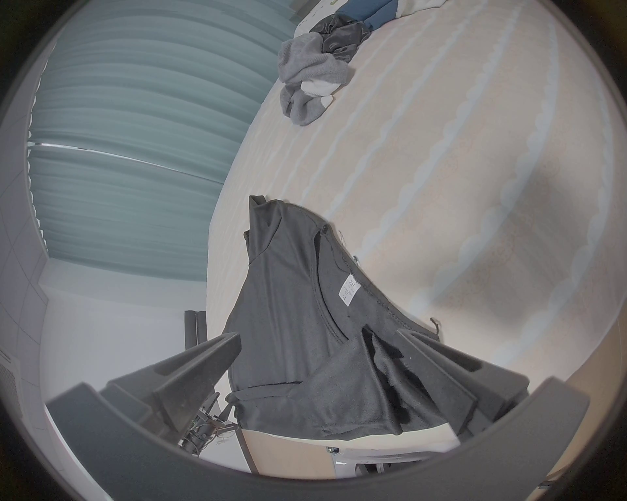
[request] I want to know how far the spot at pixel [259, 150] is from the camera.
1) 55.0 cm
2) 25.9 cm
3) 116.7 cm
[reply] 1)
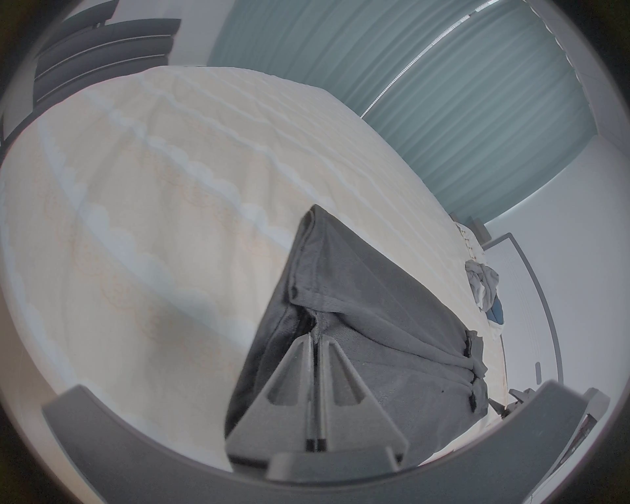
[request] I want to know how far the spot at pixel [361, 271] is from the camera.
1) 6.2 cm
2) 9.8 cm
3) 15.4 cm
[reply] 3)
